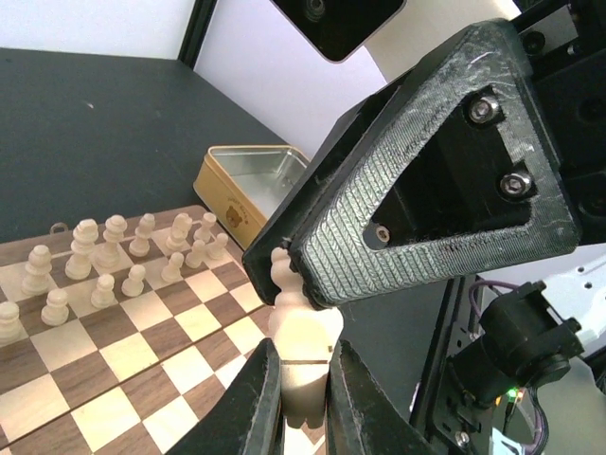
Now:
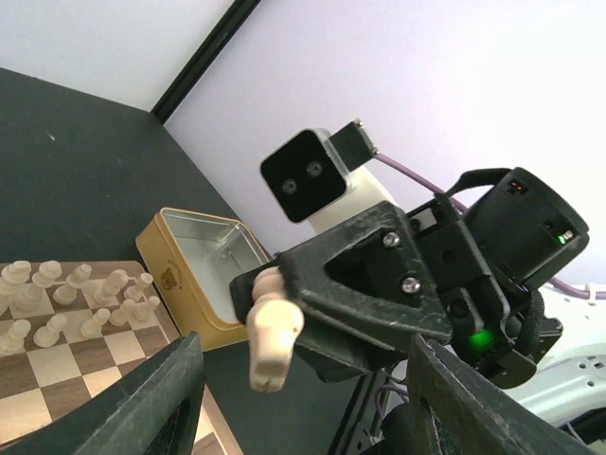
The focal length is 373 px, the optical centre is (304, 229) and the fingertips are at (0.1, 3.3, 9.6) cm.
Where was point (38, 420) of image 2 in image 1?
[145, 358]
